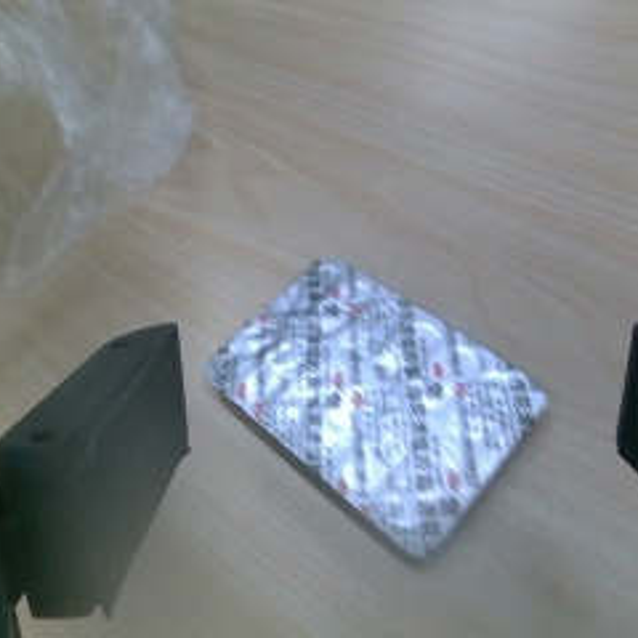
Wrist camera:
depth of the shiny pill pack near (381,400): 16.3 centimeters
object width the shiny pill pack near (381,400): 6.0 centimeters
